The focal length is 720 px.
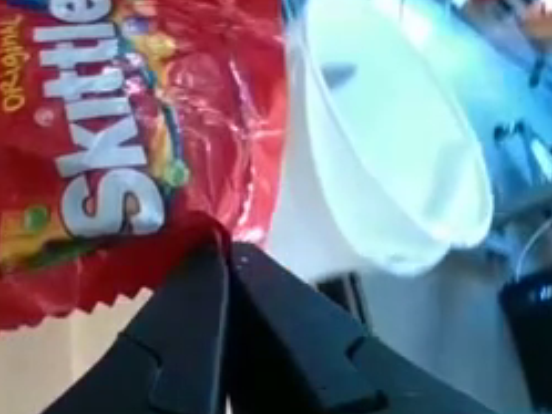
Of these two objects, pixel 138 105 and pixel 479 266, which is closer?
pixel 138 105

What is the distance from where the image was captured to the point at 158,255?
11.2cm

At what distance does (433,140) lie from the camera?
42.6 centimetres

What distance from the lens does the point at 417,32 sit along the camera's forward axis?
11.602 ft

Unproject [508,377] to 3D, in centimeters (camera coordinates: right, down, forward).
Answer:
(78.0, 57.8, 267.0)

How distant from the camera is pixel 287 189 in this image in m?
0.334

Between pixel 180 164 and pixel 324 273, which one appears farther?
pixel 324 273

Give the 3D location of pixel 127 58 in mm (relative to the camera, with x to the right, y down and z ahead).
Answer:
(-25, -25, 120)

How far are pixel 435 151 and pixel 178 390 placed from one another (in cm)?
37.5

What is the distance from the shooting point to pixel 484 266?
115.09 inches

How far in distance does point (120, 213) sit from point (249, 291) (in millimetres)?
33

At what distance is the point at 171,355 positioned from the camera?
7.0cm

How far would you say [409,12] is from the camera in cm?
357.8

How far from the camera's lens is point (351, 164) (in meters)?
0.307

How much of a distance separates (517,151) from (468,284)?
1191 millimetres

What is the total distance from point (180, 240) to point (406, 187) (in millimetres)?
324

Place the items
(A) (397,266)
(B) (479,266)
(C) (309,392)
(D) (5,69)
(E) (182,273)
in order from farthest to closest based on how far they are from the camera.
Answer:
(B) (479,266) > (A) (397,266) > (D) (5,69) > (E) (182,273) > (C) (309,392)

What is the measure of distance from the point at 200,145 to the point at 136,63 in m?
0.018

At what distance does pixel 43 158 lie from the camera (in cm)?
11.2

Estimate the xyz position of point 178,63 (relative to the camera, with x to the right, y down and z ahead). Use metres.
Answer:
(-0.017, -0.025, 0.122)

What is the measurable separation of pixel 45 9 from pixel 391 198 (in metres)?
0.213

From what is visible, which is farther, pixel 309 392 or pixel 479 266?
pixel 479 266

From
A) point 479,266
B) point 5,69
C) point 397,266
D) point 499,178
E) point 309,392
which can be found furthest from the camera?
point 499,178
